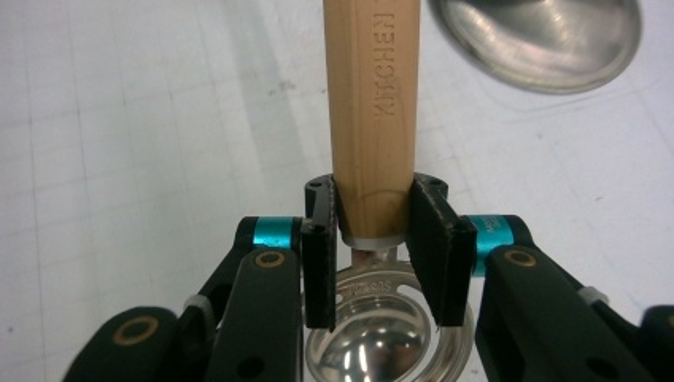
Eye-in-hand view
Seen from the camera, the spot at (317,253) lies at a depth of 3 inches.
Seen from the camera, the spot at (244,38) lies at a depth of 8 inches.
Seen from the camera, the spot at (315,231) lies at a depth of 3 inches.
